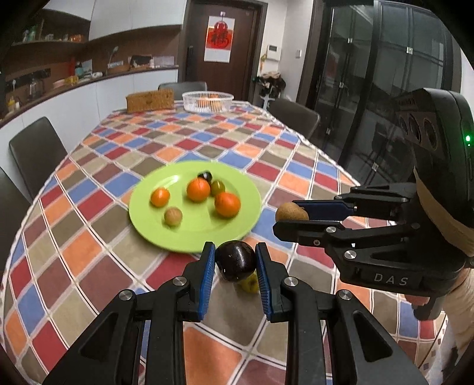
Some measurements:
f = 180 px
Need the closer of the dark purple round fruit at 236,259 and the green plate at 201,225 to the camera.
The dark purple round fruit
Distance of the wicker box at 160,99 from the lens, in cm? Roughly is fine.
76 cm
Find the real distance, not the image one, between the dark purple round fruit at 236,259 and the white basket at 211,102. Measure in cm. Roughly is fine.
80 cm
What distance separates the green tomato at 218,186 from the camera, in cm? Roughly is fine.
31 cm
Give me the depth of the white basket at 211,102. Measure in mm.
739 mm
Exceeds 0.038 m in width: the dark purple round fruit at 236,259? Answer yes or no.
No
